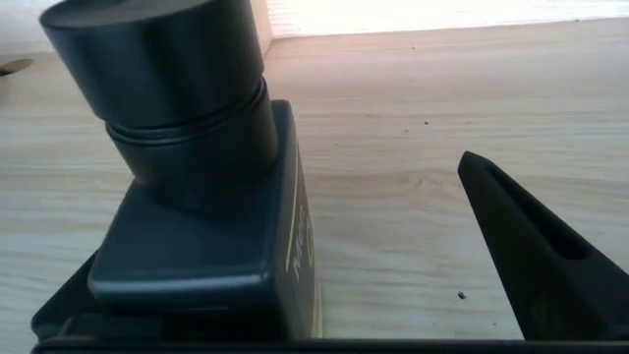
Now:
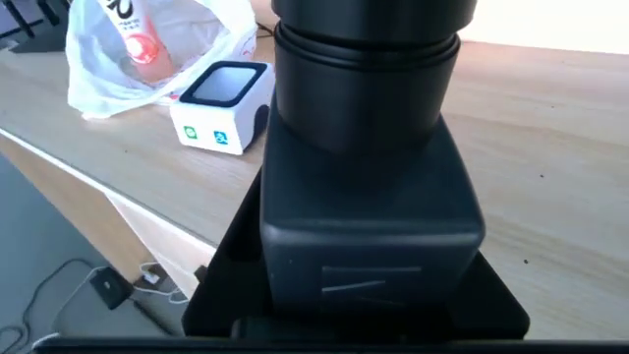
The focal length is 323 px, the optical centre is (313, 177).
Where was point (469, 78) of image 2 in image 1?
[304, 95]
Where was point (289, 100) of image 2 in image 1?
on the gripper
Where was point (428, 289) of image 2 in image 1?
on the gripper
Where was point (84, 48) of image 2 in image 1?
out of view
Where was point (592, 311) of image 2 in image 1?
out of view
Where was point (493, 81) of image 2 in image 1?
[341, 93]
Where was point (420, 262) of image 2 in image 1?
on the gripper
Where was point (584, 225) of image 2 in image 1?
out of view
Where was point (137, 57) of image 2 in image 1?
out of view
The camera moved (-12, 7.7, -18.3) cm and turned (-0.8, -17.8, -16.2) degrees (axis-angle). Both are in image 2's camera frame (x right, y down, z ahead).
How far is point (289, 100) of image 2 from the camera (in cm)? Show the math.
In image 1: it moves with the camera, so can't triangulate
Estimated depth ~ 6.5 cm
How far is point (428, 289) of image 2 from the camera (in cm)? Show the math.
In image 1: it moves with the camera, so can't triangulate
Estimated depth ~ 6.4 cm
